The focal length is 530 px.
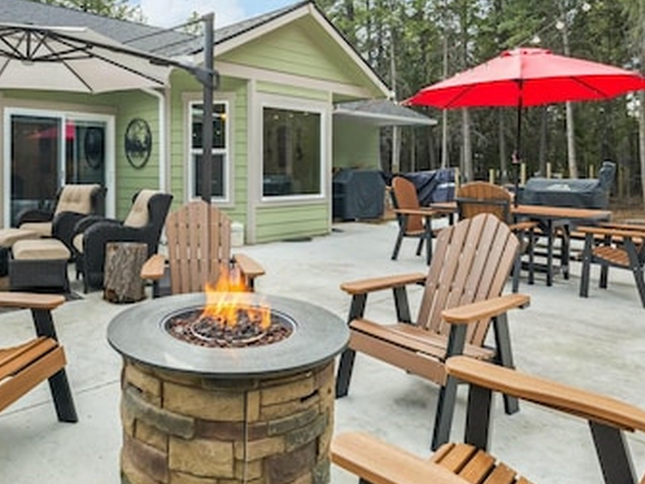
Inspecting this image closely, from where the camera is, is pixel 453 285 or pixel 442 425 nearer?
pixel 442 425

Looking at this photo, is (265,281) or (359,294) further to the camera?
(265,281)

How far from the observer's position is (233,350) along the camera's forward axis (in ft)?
6.01

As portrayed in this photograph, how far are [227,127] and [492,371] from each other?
646 centimetres

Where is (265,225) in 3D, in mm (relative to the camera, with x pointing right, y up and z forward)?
(-911, 272, 8064)

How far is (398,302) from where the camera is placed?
3215 millimetres

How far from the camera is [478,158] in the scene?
2024 centimetres

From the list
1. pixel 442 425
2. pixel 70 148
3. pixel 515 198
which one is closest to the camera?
pixel 442 425

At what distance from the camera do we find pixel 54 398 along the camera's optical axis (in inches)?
96.5

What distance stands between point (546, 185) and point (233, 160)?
5.45 meters

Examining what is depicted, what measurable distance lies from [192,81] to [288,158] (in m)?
1.98

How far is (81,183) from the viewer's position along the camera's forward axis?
7933 millimetres

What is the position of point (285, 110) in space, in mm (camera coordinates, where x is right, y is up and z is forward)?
(-624, 2099, 8181)

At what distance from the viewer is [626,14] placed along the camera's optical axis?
12935 mm

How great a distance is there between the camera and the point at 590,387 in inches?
133

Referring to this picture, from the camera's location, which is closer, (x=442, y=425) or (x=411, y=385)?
(x=442, y=425)

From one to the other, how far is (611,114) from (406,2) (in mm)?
8102

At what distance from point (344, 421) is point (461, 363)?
109cm

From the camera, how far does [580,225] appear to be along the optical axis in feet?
20.7

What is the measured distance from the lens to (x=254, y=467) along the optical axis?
1748 millimetres

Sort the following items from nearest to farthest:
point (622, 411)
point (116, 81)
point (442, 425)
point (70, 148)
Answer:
point (622, 411) → point (442, 425) → point (116, 81) → point (70, 148)

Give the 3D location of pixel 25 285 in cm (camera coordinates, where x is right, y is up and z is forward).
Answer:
(-261, -39, 433)

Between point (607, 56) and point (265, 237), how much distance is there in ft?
41.9
